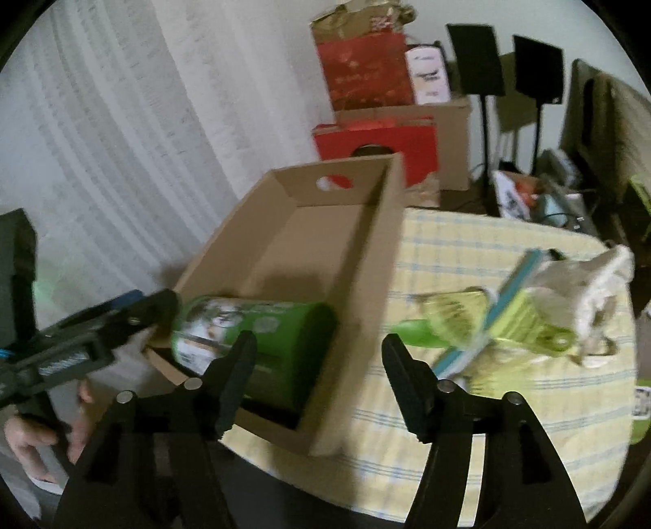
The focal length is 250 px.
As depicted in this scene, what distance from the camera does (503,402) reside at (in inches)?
2.24

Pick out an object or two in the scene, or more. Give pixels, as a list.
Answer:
- can [260, 326]
- yellow checked tablecloth [525, 389]
- crumpled cloth bag [582, 277]

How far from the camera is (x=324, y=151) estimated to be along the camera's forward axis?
0.54 metres

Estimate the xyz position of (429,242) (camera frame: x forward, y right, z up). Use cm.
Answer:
(33.0, 15.5, 3.8)

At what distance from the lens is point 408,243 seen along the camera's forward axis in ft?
1.11

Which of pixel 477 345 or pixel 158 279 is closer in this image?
pixel 477 345

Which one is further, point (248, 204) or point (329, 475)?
point (248, 204)

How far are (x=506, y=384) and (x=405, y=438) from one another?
0.354 feet

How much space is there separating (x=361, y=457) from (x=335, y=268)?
22.2 centimetres

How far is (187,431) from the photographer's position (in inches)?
2.03

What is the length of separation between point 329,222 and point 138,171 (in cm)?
30.9

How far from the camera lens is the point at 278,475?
18.0 centimetres

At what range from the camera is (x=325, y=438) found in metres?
0.14

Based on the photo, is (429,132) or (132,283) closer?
(132,283)

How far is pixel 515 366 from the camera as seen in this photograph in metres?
0.17

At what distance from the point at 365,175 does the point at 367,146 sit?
231 millimetres

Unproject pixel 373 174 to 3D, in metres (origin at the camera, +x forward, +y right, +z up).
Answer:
(0.334, 0.076, 0.136)

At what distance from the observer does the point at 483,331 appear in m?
0.20
